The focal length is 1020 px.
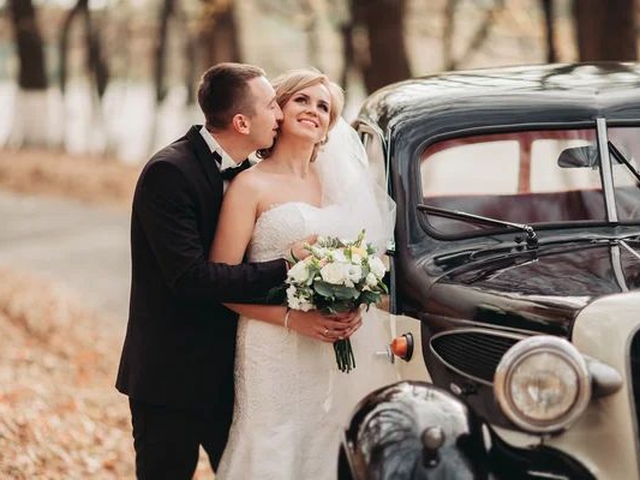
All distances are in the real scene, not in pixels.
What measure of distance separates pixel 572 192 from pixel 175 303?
1.80m

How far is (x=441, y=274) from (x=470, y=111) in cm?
89

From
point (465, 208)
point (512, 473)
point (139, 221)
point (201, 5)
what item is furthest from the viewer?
point (201, 5)

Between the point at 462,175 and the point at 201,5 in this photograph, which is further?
the point at 201,5

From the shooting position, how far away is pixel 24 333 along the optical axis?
9.27 meters

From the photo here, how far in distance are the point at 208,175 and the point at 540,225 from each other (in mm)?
1448

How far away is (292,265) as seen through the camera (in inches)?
163

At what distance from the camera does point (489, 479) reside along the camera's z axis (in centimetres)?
326

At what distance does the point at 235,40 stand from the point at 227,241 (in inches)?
735

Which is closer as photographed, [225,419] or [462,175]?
[225,419]

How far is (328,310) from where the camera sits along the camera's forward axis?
401 centimetres

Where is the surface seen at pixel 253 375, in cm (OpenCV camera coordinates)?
(-28, 57, 428)

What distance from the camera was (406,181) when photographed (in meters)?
4.60

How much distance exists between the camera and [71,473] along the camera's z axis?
5.77 metres

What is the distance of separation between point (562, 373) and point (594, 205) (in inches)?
54.4

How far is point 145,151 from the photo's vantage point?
29255mm

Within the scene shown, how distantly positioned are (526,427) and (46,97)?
21730 millimetres

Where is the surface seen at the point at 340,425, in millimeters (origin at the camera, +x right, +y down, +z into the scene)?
(88, 795, 4368)

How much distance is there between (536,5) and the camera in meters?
17.6

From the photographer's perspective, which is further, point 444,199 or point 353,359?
point 444,199

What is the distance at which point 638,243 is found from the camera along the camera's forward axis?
13.4 ft

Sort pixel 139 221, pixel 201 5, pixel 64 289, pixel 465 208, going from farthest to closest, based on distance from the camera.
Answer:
pixel 201 5, pixel 64 289, pixel 465 208, pixel 139 221

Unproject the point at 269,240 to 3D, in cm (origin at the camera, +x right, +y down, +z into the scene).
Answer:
(-21, 0, 424)
